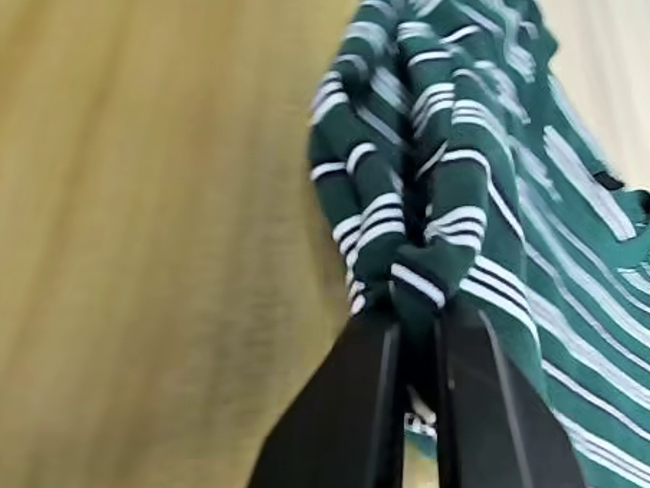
Query: Given the point at (180,370) and the point at (383,97), return the one closer to the camera.
Result: The point at (180,370) is nearer the lens.
Query: Given the point at (0,72) and the point at (598,412), return the one closer to the camera.
Result: The point at (0,72) is nearer the lens.
Query: Given the point at (217,336) and the point at (250,59), return the one closer to the camera.
Result: The point at (217,336) is nearer the lens.
Query: Please report the distance between the lens and the point at (588,444). Give it in inches.
Result: Roughly 7.0 in.
Query: In three-dimensional space, how far apart are the point at (383,97) and the point at (180,370) (inches)?
Result: I'd say 4.2 in.
Query: Can you estimate how far the point at (598,412) is from the point at (217,336) (inches)?
Result: It's about 7.0 in.
